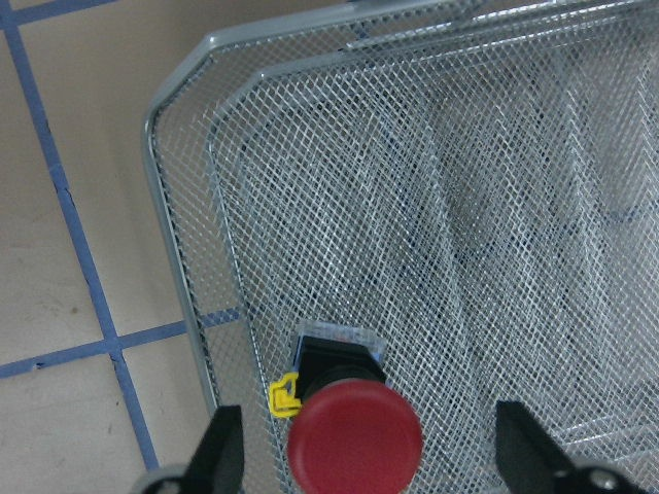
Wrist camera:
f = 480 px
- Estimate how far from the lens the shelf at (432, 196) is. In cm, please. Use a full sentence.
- The depth of the shelf at (432, 196) is 28 cm.
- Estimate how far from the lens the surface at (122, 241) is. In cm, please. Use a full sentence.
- The depth of the surface at (122, 241) is 35 cm.
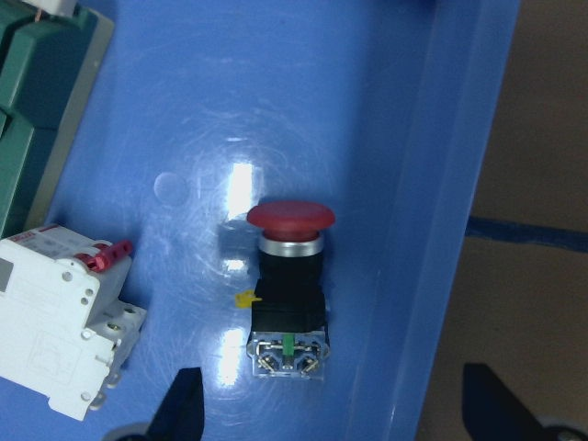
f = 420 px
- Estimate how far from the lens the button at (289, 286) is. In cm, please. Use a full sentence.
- The depth of the button at (289, 286) is 18 cm.
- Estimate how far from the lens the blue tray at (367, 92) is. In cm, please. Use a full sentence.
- The depth of the blue tray at (367, 92) is 19 cm.
